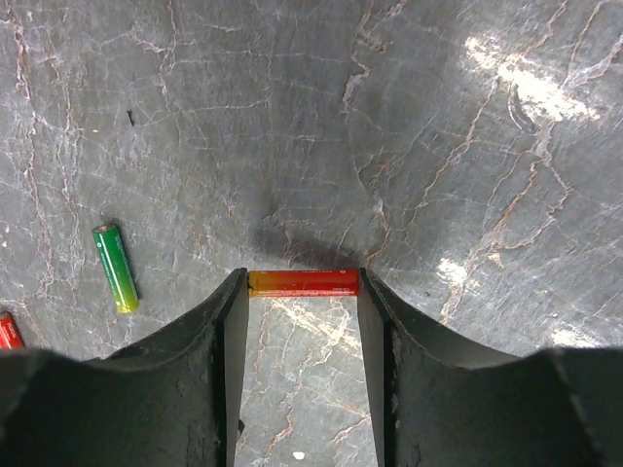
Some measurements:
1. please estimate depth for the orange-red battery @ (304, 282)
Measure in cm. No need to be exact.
15 cm
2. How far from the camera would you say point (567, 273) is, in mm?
135 mm
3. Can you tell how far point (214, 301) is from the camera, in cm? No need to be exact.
11 cm
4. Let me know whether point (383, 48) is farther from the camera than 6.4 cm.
Yes
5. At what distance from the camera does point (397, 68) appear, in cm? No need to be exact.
12 cm
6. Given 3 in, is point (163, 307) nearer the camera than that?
No
